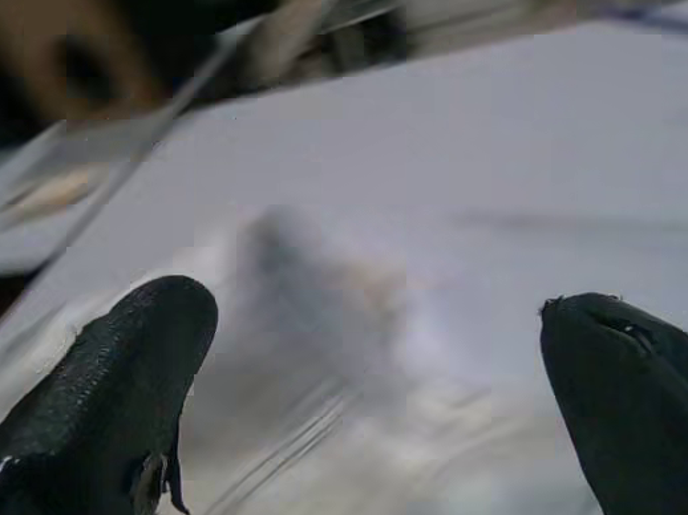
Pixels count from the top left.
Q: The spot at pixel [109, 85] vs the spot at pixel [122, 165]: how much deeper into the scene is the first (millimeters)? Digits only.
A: 117
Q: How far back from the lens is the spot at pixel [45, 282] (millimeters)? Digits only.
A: 539
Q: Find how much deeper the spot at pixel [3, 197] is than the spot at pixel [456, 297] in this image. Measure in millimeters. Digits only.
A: 406
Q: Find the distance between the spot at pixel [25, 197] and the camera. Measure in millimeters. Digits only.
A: 705
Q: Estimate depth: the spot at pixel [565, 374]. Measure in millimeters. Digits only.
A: 94
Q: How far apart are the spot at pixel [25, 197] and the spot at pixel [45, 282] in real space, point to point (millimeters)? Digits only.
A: 230
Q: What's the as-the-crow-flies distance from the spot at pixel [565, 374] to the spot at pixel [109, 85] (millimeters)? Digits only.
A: 875
